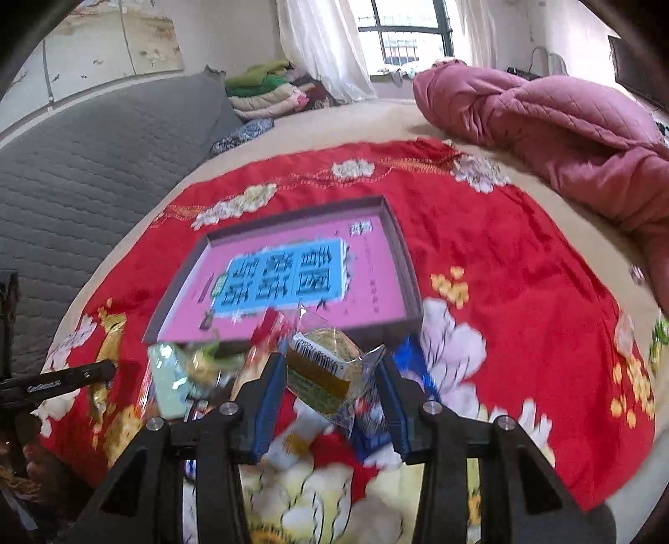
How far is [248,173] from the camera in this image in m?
0.610

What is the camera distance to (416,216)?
33.7 cm

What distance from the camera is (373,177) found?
1.492 ft

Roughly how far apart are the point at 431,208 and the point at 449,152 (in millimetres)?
209

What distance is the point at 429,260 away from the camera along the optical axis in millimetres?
274

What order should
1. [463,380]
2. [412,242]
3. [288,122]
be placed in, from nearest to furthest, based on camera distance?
[463,380] → [412,242] → [288,122]

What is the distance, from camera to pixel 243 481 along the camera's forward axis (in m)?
0.145

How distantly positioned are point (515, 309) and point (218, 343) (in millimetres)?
283

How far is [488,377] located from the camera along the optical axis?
0.165 m

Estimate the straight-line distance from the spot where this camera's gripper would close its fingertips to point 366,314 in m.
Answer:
0.116

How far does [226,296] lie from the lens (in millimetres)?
305

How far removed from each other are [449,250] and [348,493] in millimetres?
267

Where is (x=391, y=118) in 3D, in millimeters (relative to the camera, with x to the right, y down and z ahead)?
(250, -730, 875)

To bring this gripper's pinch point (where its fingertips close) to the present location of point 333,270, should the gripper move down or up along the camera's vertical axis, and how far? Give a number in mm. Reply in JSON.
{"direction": "up", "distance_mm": 63}

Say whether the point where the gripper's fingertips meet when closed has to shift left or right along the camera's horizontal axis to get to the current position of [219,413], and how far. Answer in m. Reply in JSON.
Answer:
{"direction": "left", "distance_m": 0.037}

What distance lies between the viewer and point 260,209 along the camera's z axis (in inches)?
17.97

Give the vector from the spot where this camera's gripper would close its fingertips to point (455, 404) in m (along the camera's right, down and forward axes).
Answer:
(0.089, 0.044, 0.030)

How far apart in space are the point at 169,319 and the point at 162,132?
1.036 meters

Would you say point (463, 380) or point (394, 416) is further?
point (463, 380)

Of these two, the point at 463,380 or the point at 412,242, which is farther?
the point at 412,242

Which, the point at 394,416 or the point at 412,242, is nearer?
the point at 394,416

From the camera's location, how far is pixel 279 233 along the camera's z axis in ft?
1.254

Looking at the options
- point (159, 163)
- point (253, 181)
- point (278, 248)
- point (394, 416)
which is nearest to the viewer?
point (394, 416)

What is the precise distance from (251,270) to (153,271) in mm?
228

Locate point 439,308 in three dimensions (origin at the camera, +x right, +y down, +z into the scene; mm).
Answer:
(102, 15, 228)

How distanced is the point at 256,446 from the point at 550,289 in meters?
0.310

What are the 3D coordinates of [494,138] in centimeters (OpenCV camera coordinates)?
(45.6, -43.3, 51.3)
